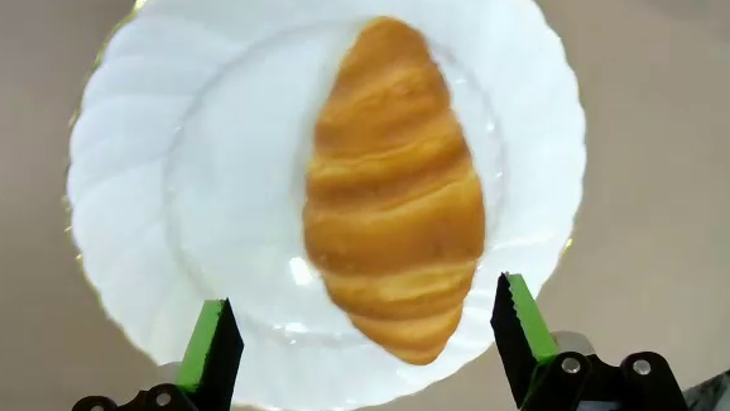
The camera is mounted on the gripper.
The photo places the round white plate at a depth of 0.169m.
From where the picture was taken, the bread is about 0.148m away.
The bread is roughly 0.064m across.
